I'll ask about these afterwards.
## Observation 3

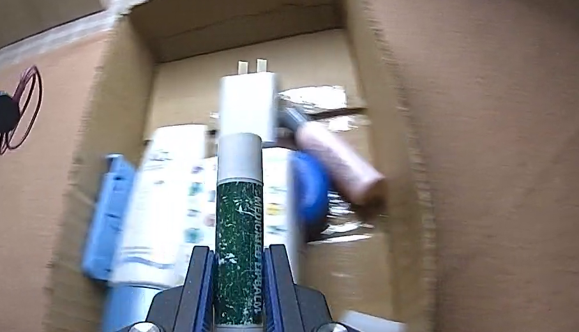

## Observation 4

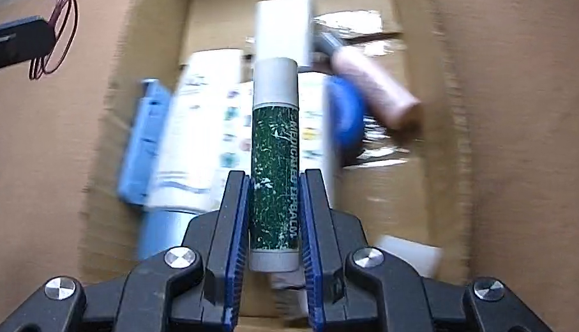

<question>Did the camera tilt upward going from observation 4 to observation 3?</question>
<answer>Yes</answer>
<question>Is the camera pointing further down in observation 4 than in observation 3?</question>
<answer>Yes</answer>
